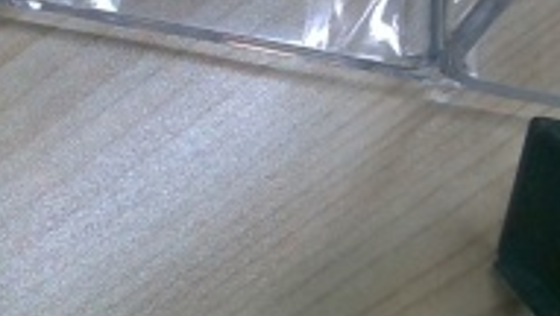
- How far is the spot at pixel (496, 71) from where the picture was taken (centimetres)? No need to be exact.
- The depth is 12 cm.
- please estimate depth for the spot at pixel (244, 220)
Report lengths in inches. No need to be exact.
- 4 in.
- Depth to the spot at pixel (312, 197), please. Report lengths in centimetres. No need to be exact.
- 10 cm or so.
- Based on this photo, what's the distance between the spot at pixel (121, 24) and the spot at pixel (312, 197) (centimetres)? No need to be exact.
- About 4 cm, straight-line.
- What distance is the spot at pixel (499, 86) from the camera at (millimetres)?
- The depth is 118 mm.
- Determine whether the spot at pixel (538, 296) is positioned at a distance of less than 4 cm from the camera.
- no
